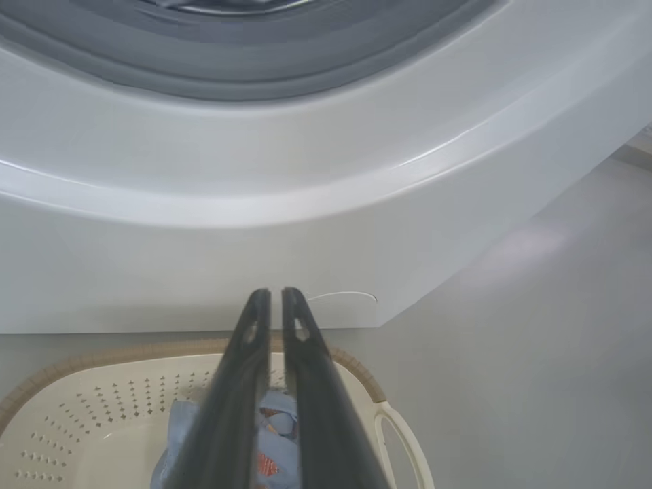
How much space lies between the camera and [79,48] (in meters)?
0.130

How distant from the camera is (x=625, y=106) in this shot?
0.626ft

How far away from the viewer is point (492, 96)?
180 millimetres

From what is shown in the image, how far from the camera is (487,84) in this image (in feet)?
0.577

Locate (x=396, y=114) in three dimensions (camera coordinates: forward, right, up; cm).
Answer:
(18.0, 3.6, 6.7)

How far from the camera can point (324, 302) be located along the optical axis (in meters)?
0.312

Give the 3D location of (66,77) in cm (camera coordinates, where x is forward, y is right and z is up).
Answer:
(12.9, -10.9, 7.1)

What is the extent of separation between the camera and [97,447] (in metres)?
0.293

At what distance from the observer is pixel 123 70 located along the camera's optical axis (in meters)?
0.139

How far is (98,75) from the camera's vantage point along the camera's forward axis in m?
0.135

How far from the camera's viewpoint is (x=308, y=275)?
267 millimetres
